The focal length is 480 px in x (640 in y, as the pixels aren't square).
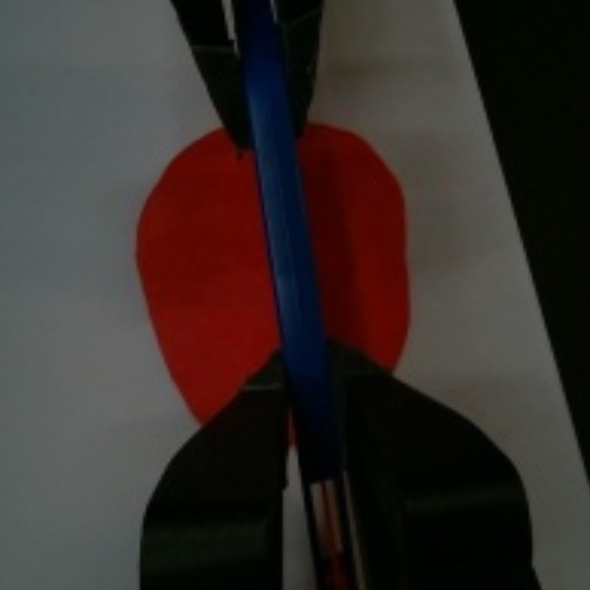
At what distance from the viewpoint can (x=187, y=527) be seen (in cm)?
7.1

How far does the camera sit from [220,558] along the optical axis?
0.230ft

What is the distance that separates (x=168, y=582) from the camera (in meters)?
0.07

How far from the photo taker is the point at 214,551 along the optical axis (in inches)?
2.77
